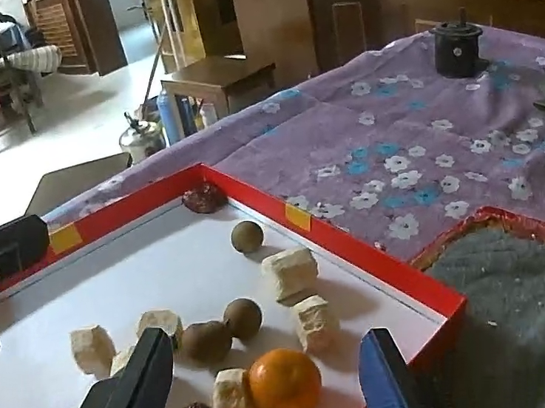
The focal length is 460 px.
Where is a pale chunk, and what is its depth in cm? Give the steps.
Position in the image: (293, 268)
Endpoints: (270, 280), (317, 264)
Apparent span = √((317 − 270)² + (280 − 264)²) = 50 px
Physical span ≈ 2.9 cm
Depth = focal length × physical span ÷ apparent span = 460 × 2.9 ÷ 50 = 26.7 cm
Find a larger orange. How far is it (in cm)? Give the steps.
Position in the image: (285, 378)
Endpoints: (248, 384), (321, 384)
Apparent span = 321 − 248 = 73 px
Physical span ≈ 3.3 cm
Depth = focal length × physical span ÷ apparent span = 460 × 3.3 ÷ 73 = 20.8 cm
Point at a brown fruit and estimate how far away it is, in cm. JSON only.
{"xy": [244, 315], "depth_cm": 24.3}
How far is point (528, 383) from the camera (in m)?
0.199
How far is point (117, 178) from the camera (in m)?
0.434
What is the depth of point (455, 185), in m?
0.347
